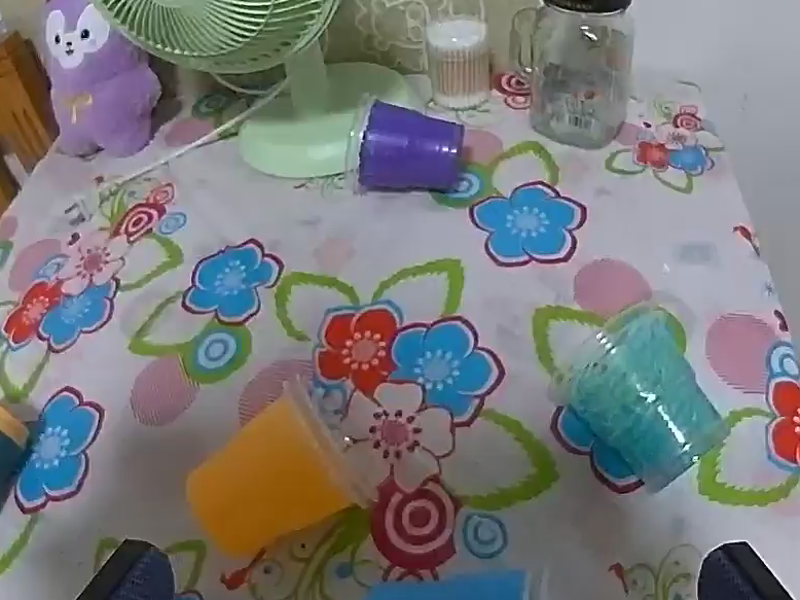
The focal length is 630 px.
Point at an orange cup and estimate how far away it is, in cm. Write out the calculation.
Pixel: (282, 478)
Opposite edges: (234, 435), (307, 526)
Size in pixels = √((307 − 234)² + (526 − 435)²) = 117 px
True size ≈ 5.9 cm
Distance from the camera = focal length × true size ÷ size in pixels = 630 × 5.9 ÷ 117 = 31.8 cm
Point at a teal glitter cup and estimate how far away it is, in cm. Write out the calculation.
Pixel: (630, 380)
Opposite edges: (596, 435), (687, 361)
Size in pixels = √((687 − 596)² + (435 − 361)²) = 117 px
True size ≈ 6.1 cm
Distance from the camera = focal length × true size ÷ size in pixels = 630 × 6.1 ÷ 117 = 32.8 cm
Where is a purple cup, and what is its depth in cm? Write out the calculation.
Pixel: (401, 147)
Opposite edges: (351, 144), (462, 146)
Size in pixels = √((462 − 351)² + (146 − 144)²) = 111 px
True size ≈ 8.3 cm
Distance from the camera = focal length × true size ÷ size in pixels = 630 × 8.3 ÷ 111 = 47.1 cm
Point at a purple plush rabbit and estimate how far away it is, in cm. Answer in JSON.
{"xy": [105, 87], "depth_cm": 52.3}
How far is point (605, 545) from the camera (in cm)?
31.9
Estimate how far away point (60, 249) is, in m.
0.507
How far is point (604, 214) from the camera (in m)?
0.464
